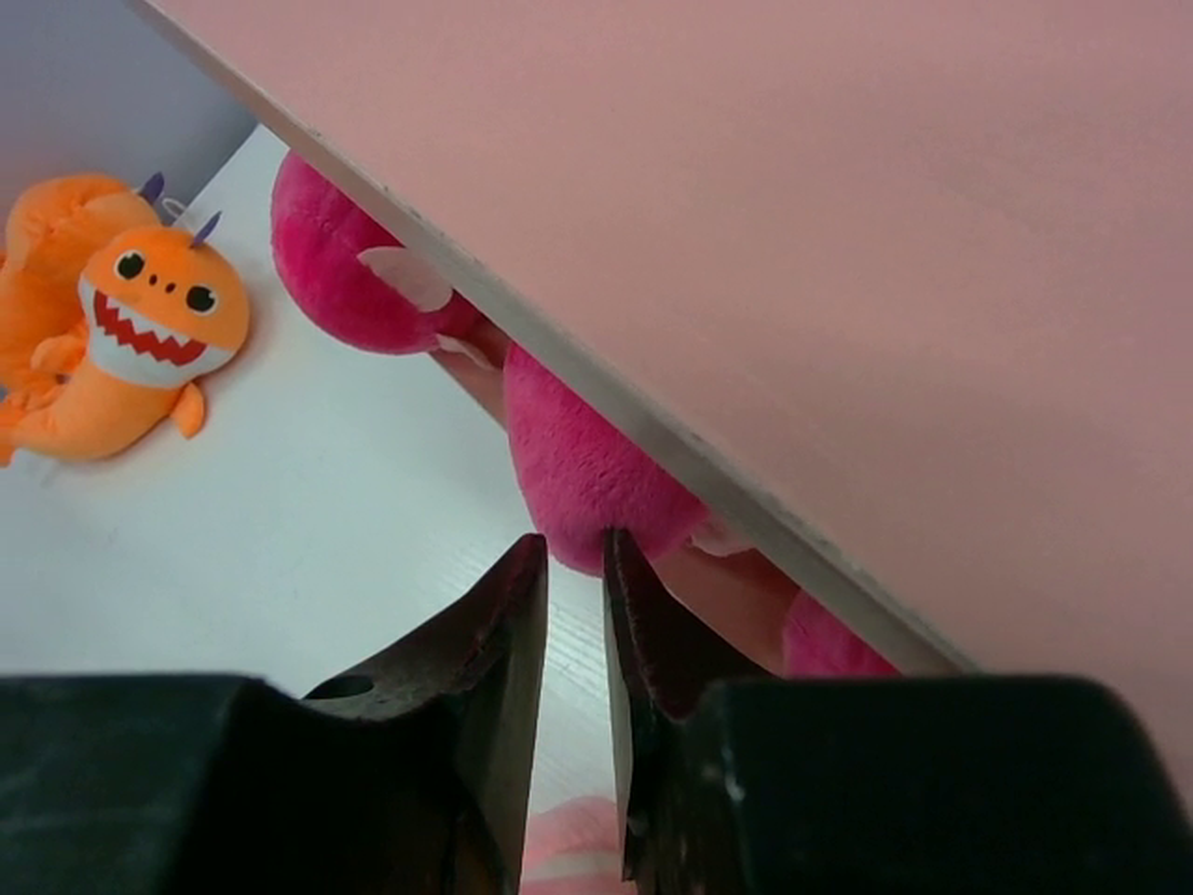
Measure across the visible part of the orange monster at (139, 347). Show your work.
Physical size ≈ 19.4 cm
Endpoints: (82, 459), (198, 233)
Size in the image = √((198 - 82)² + (459 - 233)²) = 254 px
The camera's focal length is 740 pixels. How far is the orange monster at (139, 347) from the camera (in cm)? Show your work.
Distance from the camera = focal length · physical size / size in the image = 740 · 19.4 / 254 = 56.5 cm
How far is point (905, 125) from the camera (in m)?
0.061
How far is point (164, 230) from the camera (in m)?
0.549
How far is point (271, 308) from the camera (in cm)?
60.6
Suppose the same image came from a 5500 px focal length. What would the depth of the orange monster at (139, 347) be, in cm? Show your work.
Distance from the camera = focal length · physical size / size in the image = 5500 · 19.4 / 254 = 420.1 cm
